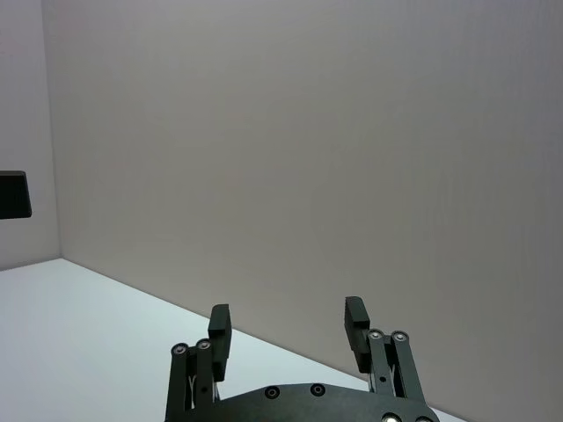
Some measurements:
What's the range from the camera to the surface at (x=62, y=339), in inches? About 17.9 inches from the camera.
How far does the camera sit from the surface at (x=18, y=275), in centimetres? Roughly 63.0 centimetres.
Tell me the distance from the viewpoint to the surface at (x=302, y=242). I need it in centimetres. Estimated at 42.9 centimetres.
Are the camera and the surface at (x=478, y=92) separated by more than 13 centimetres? Yep.
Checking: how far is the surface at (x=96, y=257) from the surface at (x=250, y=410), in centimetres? About 68.4 centimetres apart.
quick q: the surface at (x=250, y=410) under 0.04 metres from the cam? Nope.
